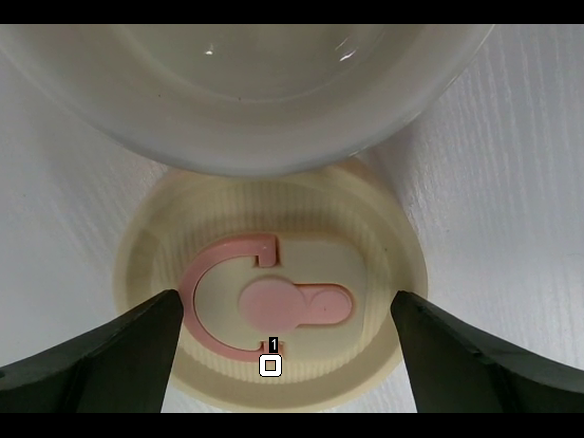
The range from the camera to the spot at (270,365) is 17 cm.
